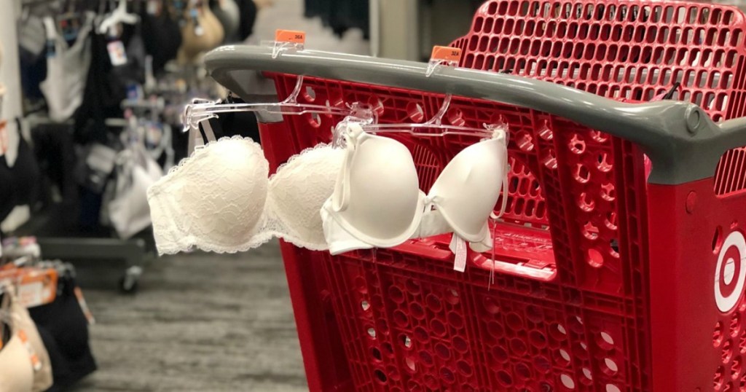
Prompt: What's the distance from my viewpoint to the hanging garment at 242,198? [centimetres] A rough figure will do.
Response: roughly 187 cm

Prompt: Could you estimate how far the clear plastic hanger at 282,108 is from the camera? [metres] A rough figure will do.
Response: roughly 1.97 m

